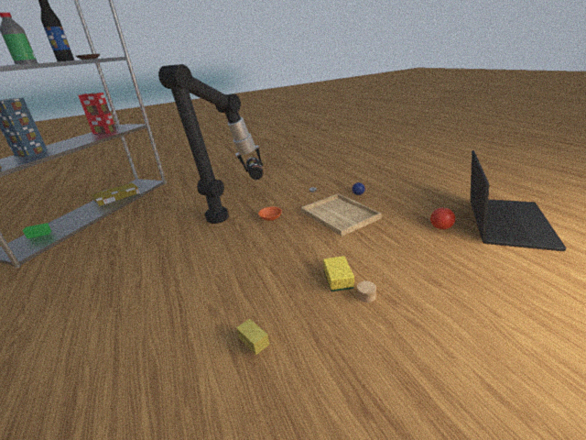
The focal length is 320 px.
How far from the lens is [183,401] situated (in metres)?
0.60

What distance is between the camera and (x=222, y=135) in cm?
251.9

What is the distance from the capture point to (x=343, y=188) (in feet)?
4.63

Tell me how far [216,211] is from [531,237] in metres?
1.04

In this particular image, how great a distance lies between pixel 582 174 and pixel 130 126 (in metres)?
2.01

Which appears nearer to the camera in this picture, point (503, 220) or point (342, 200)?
point (503, 220)

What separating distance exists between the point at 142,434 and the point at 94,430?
92mm

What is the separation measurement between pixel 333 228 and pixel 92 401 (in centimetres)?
77.9

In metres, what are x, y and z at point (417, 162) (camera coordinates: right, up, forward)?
(0.633, 0.290, 1.614)

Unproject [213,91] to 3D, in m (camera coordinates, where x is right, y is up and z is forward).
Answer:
(-0.277, 0.449, 1.113)

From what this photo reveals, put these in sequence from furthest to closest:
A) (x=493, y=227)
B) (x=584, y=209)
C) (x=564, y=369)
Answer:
(x=584, y=209) → (x=493, y=227) → (x=564, y=369)

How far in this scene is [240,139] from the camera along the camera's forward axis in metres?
1.30

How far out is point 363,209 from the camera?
1.21 meters

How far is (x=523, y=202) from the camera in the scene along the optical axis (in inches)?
44.97

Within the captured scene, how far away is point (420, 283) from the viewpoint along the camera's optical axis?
0.83m

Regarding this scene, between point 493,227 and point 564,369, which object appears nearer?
point 564,369

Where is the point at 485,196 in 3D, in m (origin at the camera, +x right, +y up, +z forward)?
(0.541, 0.066, 0.894)

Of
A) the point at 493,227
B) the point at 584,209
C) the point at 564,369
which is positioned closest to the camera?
the point at 564,369

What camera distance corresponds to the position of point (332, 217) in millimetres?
1179

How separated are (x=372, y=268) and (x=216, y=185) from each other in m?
0.63

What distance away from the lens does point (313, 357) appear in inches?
26.20

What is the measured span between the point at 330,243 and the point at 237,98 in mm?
666

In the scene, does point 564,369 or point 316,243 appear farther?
point 316,243
